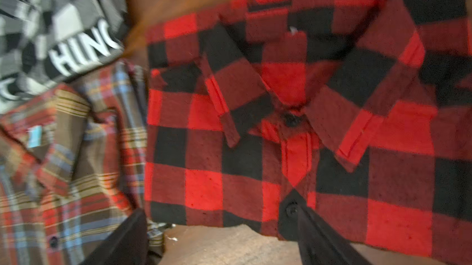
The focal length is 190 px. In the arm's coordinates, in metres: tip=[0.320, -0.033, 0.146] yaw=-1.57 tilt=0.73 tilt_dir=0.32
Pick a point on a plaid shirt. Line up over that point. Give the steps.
Plaid shirt: pixel (312, 82)
Where the gripper would land: (235, 189)
Gap right in the picture ≈ 0.076 m
Gap up in the picture ≈ 0.093 m
Picture right, in the arm's axes = (cos(yaw), sin(yaw)) = (cos(-1.57), sin(-1.57)) = (0.001, -1.000)
Picture up, in the arm's axes = (-sin(yaw), cos(yaw)) = (1.000, 0.001)
Move = gap right × picture right + gap up × picture up = 0.076 × (0.001, -1.000) + 0.093 × (1.000, 0.001) = (0.093, -0.076) m
Target = tip + move = (0.320, -0.033) + (0.093, -0.076) = (0.413, -0.109) m
Length of the move = √(0.093² + (-0.076)²) = 0.120 m
Lined up already (within 0.02 m)? 0.120 ≥ 0.02, so no
